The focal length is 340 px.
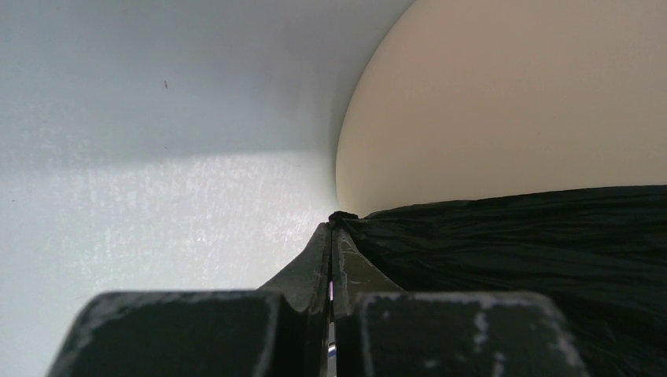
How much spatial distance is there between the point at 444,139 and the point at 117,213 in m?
0.132

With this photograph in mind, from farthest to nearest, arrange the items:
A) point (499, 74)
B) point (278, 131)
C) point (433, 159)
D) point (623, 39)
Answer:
point (278, 131) → point (433, 159) → point (499, 74) → point (623, 39)

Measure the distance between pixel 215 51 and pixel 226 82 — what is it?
12 millimetres

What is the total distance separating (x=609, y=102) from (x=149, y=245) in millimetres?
178

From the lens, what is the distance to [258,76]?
137 mm

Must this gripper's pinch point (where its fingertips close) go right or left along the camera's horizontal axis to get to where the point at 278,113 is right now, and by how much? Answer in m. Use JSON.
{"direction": "left", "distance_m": 0.024}

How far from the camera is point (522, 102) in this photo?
10.7 cm

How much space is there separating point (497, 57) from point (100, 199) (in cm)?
15.2

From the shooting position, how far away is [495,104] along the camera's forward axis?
11.3 centimetres

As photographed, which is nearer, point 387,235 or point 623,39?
point 623,39

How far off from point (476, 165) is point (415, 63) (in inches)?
1.94

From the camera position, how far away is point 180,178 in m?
0.143

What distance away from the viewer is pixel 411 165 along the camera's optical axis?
0.141m

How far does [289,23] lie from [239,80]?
3.0cm

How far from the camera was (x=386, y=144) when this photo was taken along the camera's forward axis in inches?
5.95

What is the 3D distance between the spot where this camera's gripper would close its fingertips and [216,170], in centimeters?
5.8

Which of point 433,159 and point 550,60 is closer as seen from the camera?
point 550,60

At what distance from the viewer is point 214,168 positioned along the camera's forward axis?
150 mm

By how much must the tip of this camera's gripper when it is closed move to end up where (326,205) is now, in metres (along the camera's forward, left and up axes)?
(0.062, 0.004, 0.008)

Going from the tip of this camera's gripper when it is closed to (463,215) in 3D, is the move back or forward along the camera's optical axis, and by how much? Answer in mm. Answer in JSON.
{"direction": "back", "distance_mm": 23}

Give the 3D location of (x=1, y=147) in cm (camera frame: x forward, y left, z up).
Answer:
(10.2, 10.2, 1.3)

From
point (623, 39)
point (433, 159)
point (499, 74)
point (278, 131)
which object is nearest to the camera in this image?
point (623, 39)

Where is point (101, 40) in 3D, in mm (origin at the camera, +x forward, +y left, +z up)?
(101, 71, 45)

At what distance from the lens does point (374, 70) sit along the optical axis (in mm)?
159

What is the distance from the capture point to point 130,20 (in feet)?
0.337

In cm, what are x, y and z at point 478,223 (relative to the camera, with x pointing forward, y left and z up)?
(12.3, -5.2, -1.2)

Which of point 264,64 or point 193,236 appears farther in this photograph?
point 193,236
